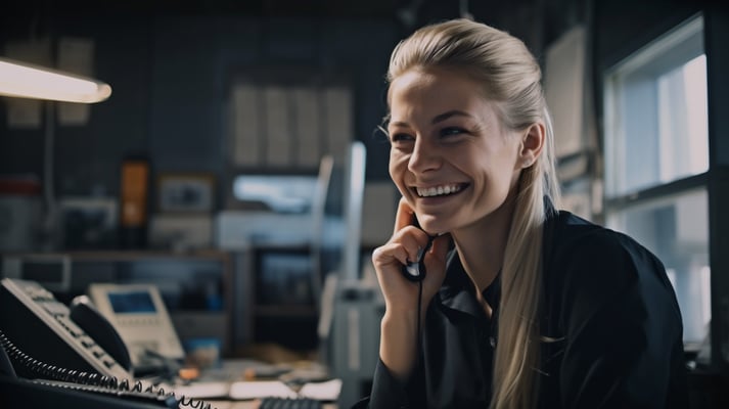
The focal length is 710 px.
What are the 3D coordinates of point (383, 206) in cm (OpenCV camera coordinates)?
(13, 1, 475)

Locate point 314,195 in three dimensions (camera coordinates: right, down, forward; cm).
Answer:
(-35, -6, 492)

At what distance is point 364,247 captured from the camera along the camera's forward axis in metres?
4.71

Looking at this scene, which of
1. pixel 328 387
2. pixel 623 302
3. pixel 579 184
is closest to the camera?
pixel 623 302

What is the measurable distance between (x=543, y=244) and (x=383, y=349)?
1.06 ft

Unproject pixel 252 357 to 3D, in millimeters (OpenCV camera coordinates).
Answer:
(-447, 607, 2809)

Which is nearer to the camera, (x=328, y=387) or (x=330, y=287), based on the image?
(x=328, y=387)

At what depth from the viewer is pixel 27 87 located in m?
0.97

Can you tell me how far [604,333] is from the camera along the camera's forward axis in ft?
2.91

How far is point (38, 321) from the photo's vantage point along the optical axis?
1.23 meters

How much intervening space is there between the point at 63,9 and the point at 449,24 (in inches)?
175

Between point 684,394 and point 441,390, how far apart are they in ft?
1.23

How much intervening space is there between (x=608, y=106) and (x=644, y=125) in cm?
16

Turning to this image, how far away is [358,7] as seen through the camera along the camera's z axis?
480 cm

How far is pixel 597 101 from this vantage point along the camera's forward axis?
2.96 metres

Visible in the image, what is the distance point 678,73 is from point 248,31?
3.25m

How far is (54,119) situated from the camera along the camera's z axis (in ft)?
16.1

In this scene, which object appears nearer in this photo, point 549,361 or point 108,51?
point 549,361

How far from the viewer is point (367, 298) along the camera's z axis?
2.59 m

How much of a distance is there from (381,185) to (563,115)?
1827 mm

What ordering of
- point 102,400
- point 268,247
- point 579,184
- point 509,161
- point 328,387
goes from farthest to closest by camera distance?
1. point 268,247
2. point 579,184
3. point 328,387
4. point 509,161
5. point 102,400

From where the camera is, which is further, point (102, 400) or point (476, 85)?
point (476, 85)

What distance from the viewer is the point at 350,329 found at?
2.56 metres
